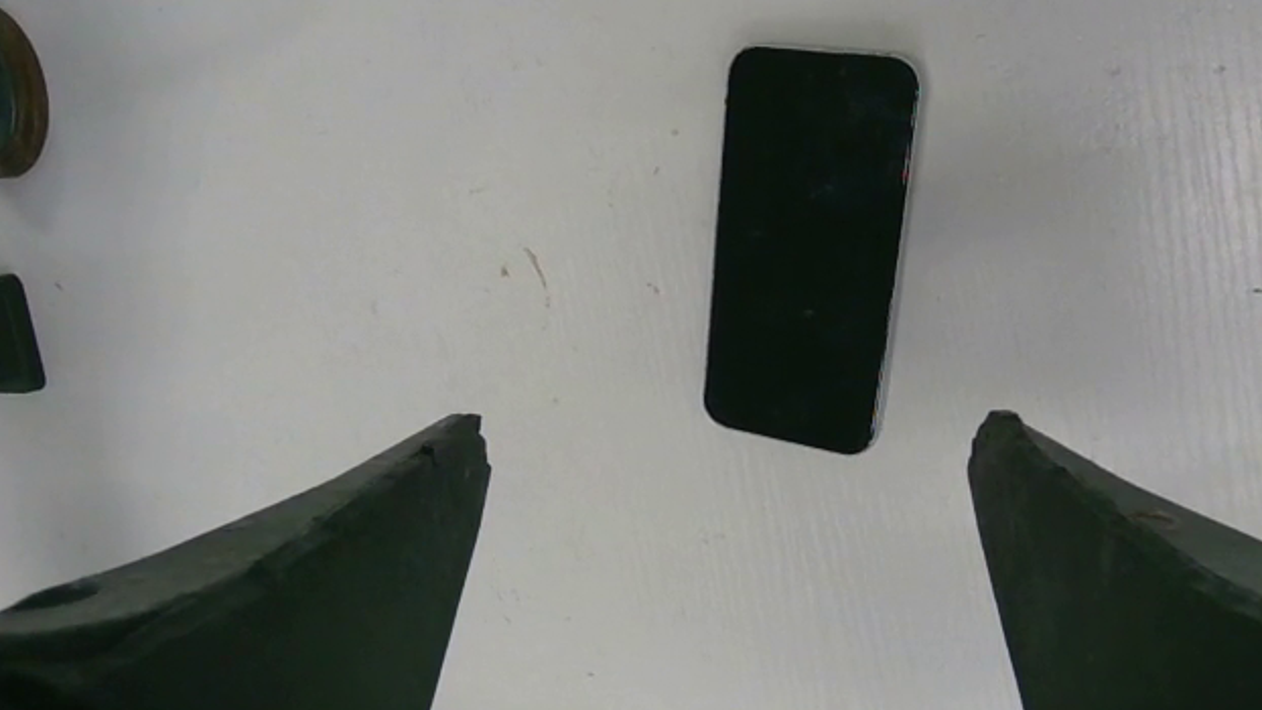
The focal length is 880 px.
In this image, is the phone at (818, 102) narrower than 6 in?
1) Yes
2) No
-> 1)
